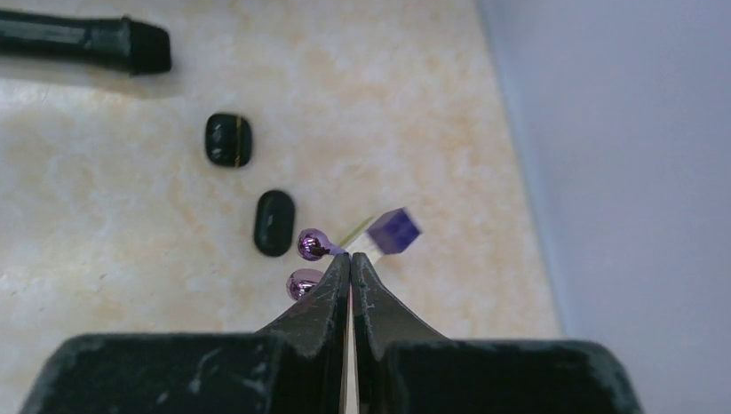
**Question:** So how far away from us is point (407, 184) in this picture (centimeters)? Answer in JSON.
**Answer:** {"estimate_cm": 47.4}

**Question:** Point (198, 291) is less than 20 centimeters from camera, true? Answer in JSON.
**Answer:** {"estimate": false}

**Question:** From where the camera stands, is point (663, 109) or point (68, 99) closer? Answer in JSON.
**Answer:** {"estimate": "point (68, 99)"}

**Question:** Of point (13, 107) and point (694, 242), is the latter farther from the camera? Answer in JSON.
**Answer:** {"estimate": true}

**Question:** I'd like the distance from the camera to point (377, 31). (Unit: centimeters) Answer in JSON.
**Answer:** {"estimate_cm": 49.2}

